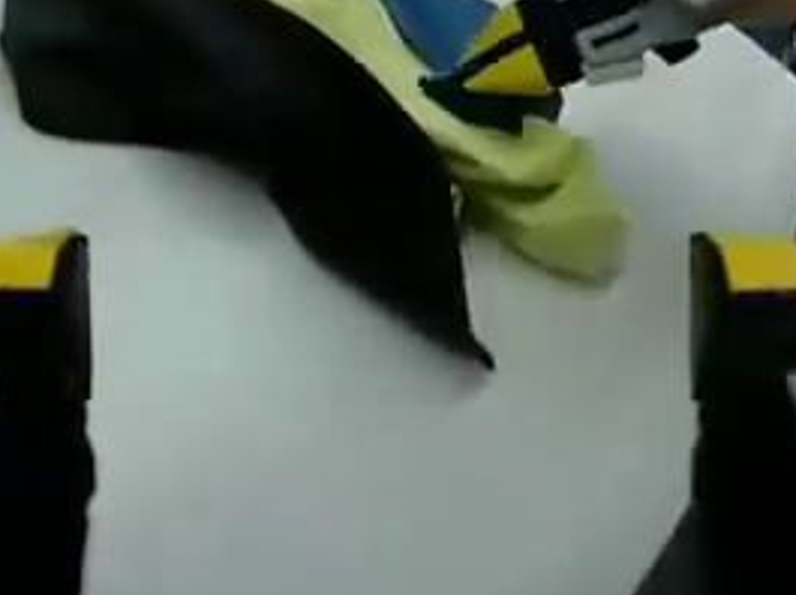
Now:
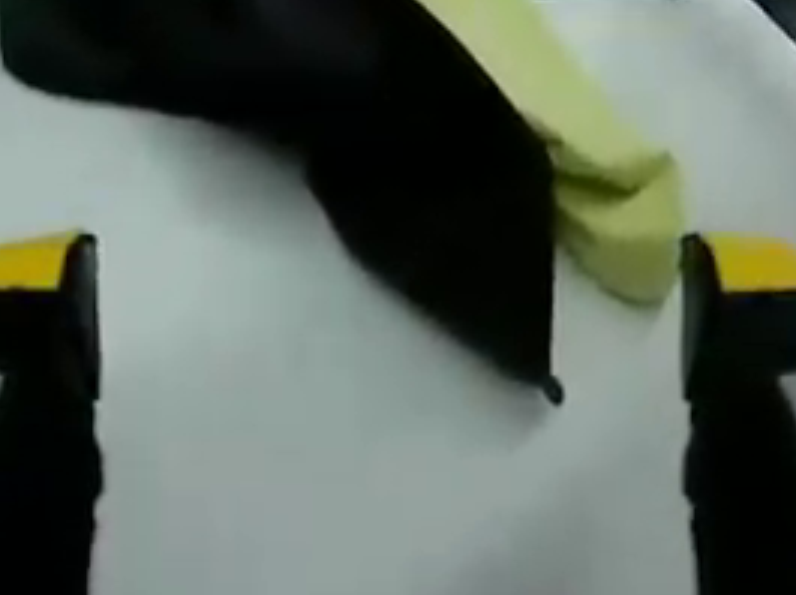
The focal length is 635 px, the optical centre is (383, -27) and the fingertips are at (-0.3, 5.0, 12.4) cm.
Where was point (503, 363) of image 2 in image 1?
[447, 341]
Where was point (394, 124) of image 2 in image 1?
[333, 146]
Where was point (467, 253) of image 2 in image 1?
[400, 248]
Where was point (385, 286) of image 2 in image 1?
[343, 282]
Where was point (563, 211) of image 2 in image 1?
[497, 211]
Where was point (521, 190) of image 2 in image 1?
[432, 188]
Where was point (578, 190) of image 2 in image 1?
[505, 192]
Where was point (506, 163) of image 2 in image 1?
[419, 174]
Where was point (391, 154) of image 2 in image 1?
[334, 171]
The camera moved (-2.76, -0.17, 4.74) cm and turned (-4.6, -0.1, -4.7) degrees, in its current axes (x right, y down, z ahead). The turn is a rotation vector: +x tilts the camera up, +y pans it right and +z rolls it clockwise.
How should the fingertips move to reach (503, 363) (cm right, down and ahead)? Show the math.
Match in image 1: (447, 341)
Lens distortion: too large to triangulate
Depth ≈ 18.8 cm
Right of the camera ≈ 4.2 cm
Down from the camera ≈ 13.6 cm
Offset = (right, down, depth) - fingertips = (4.2, 13.6, 18.8) - (-0.3, 5.0, 12.4) = (4.5, 8.6, 6.4) cm
Between the fingers? no
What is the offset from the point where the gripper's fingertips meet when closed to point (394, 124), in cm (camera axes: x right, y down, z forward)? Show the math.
Match in image 1: (333, 146)
Lens distortion: small
With the camera's turn undone = (333, 146) rotated by (4.6, 0.1, 4.7) degrees = (323, 88)
Disparity in x = 323 - 394 = -71 px
Pixels from centre = 323 - 383 = -60 px
Depth = (focal length * move right - pixels from centre * move ahead) / disparity = (635 * (-2.76) - (-60) * 4.74) / (-71) = (-1752.6 - (-284.4)) / (-71) = -1468.2 / (-71) = 20.7 cm
Right of the camera = (x - centre x) * depth / focal length = (394 - 383) * 20.7 / 635 = 0.4 cm
Down from the camera = (y - centre y) * depth / focal length = (124 - (-27)) * 20.7 / 635 = 4.9 cm
Offset = (right, down, depth) - fingertips = (0.4, 4.9, 20.7) - (-0.3, 5.0, 12.4) = (0.7, -0.1, 8.3) cm
Between the fingers? no
